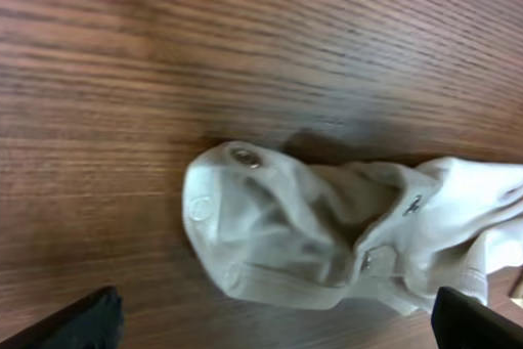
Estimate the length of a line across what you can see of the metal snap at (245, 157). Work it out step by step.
Physical size ≈ 1.1 cm
Opposite edges: (230, 150), (261, 164)
Apparent size = sqrt((261 - 230)^2 + (164 - 150)^2) = 34 px
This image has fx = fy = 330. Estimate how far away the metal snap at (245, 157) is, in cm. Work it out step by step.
Depth = focal length * physical size / apparent size = 330 * 1.1 / 34 = 10.7 cm
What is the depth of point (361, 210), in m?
0.142
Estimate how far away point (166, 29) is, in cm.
9.0
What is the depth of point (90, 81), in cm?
8.6
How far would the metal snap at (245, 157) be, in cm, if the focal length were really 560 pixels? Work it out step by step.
Depth = focal length * physical size / apparent size = 560 * 1.1 / 34 = 18.1 cm
